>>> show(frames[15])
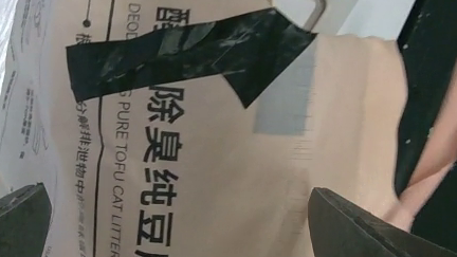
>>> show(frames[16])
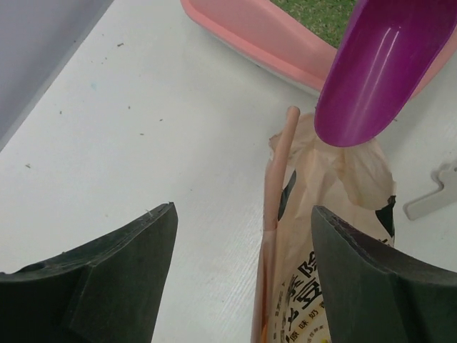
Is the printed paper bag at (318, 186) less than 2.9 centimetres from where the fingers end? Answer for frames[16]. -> nope
